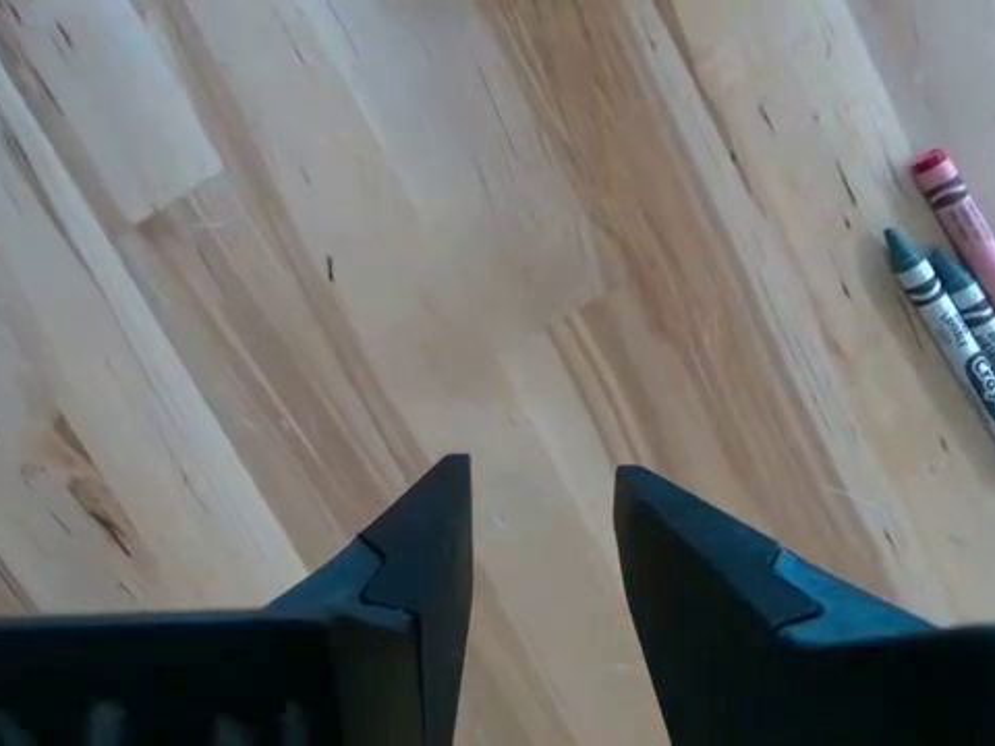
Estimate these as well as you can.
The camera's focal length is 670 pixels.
Prompt: Which horizontal and vertical shift centers the end effector on the red crayon at (x=937, y=177)? No need to be exact.
Response: Move the gripper 112 millimeters to the right and 42 millimeters up.

Prompt: From where this photo was taken, how far away is the red crayon at (x=937, y=177)? No need to be exact.
Response: About 185 millimeters from the camera.

